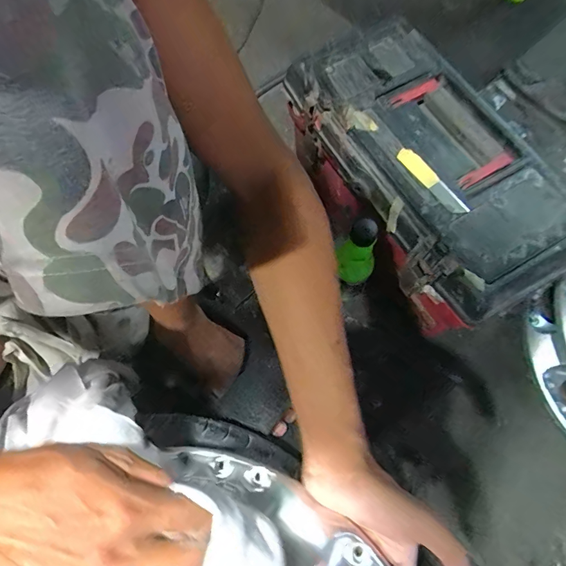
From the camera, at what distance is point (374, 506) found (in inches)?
10.82

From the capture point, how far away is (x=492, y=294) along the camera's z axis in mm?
385

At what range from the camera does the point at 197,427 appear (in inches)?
15.97

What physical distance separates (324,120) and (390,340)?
0.335m

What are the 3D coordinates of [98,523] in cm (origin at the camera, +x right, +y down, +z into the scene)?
(-10.1, 13.3, 20.7)

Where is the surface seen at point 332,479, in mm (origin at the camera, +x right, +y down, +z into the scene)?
(38, 152, 292)

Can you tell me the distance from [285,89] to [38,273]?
50.0cm

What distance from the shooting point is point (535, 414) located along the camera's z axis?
524 millimetres

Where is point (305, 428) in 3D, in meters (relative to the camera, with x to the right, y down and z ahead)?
(0.018, 0.119, 0.308)

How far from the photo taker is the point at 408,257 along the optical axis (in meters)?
0.459

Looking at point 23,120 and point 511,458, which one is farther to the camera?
point 511,458

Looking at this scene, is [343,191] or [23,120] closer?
[23,120]

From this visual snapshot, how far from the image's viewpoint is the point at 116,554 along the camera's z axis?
0.205m

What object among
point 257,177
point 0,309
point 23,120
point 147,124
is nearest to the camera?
point 23,120

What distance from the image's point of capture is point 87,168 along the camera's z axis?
13.6 cm

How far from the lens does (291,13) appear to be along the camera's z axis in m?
1.005

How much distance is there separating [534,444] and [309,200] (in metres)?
0.474

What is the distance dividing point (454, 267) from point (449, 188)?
96mm

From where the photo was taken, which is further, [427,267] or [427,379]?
[427,379]

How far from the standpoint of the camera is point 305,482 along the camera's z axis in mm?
304

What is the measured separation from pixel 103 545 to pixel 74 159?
200mm

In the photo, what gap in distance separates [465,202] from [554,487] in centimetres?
39.1

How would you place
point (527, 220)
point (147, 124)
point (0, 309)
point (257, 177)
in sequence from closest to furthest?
point (147, 124)
point (257, 177)
point (527, 220)
point (0, 309)
